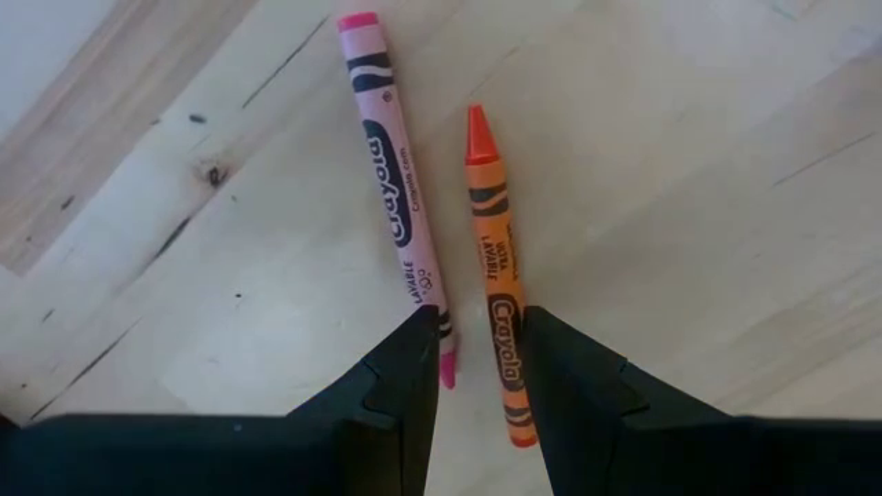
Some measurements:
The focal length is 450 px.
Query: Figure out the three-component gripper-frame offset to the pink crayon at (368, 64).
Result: From the current fingertip position, the pink crayon at (368, 64) is reached by moving 25 mm left, 60 mm up and 0 mm back.
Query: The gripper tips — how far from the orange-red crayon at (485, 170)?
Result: The orange-red crayon at (485, 170) sits 39 mm from the gripper's fingertips.
